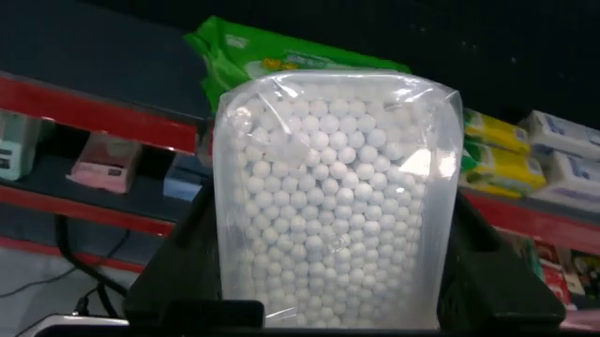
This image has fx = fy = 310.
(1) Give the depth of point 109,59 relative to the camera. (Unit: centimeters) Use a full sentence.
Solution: Measured from the camera, point 109,59 is 36.3cm away.
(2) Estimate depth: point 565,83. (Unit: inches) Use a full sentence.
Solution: Along the camera's viewing axis, point 565,83 is 20.5in out.
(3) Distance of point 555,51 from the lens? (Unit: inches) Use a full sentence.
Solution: The estimated depth of point 555,51 from the camera is 19.4in.
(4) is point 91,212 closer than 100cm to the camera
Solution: Yes.
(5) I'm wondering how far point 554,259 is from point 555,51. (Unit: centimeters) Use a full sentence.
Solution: As the crow flies, point 555,51 to point 554,259 is 59.3cm.
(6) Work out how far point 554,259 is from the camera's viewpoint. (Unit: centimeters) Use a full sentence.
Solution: Relative to the camera, point 554,259 sits at a depth of 80.6cm.
